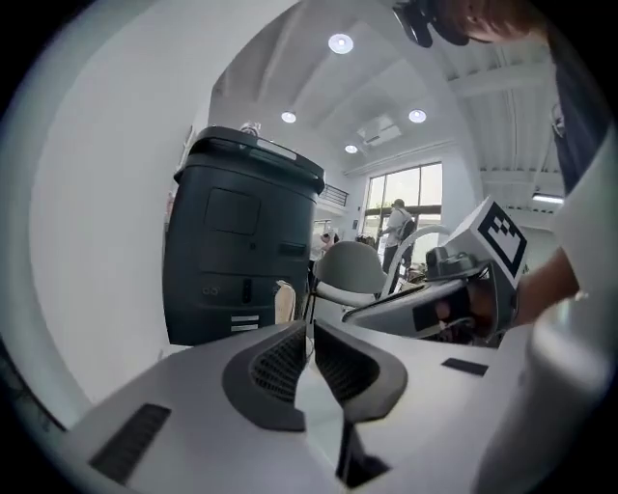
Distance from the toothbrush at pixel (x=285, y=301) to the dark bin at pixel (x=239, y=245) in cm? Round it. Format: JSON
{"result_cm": 31}
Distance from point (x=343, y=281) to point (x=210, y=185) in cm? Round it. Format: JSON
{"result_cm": 74}
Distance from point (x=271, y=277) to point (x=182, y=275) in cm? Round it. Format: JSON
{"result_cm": 29}
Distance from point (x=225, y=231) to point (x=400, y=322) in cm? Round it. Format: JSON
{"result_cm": 45}
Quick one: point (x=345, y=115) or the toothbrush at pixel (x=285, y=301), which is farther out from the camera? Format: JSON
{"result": "point (x=345, y=115)"}
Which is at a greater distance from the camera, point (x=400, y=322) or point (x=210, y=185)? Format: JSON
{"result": "point (x=210, y=185)"}
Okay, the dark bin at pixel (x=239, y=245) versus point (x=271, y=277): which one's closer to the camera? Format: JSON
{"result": "dark bin at pixel (x=239, y=245)"}
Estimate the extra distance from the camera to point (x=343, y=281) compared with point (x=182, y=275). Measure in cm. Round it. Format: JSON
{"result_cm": 43}
